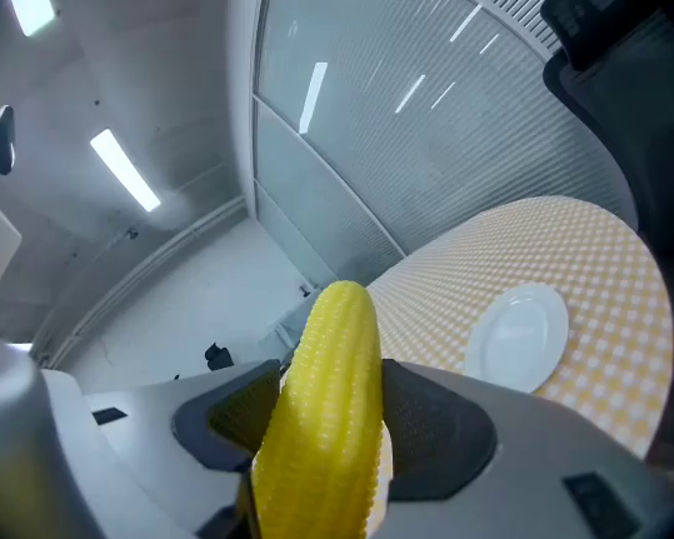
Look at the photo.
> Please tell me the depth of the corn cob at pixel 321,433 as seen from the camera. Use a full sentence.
Relative to the camera, the corn cob at pixel 321,433 sits at a depth of 0.06 metres.
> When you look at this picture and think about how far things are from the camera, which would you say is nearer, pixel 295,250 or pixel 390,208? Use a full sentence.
Comparing pixel 295,250 with pixel 390,208, the nearer to the camera is pixel 390,208.
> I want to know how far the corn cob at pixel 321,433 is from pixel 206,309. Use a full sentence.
The distance separating the corn cob at pixel 321,433 and pixel 206,309 is roughly 3.35 metres.
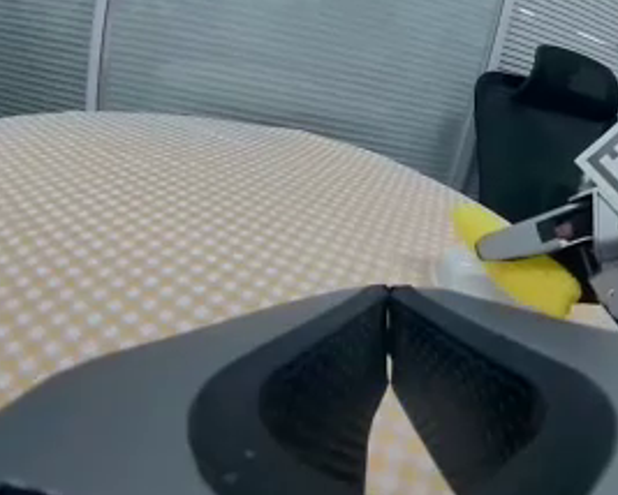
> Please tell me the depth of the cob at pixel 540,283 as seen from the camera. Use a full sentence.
Relative to the camera, the cob at pixel 540,283 sits at a depth of 0.28 metres.
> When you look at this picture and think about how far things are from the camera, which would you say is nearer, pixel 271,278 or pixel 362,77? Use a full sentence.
Comparing pixel 271,278 with pixel 362,77, the nearer to the camera is pixel 271,278.
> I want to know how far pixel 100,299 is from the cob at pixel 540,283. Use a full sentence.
The distance separating pixel 100,299 and the cob at pixel 540,283 is roughly 0.38 metres.
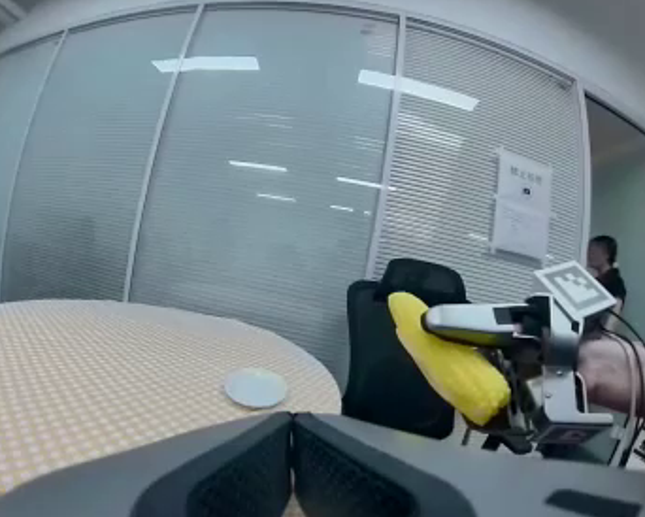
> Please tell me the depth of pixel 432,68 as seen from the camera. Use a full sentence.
Relative to the camera, pixel 432,68 sits at a depth of 1.27 metres.
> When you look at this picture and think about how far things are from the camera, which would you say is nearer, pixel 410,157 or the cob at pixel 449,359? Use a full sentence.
Comparing pixel 410,157 with the cob at pixel 449,359, the nearer to the camera is the cob at pixel 449,359.
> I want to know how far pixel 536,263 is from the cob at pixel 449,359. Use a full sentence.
The distance separating pixel 536,263 and the cob at pixel 449,359 is roughly 1.38 metres.
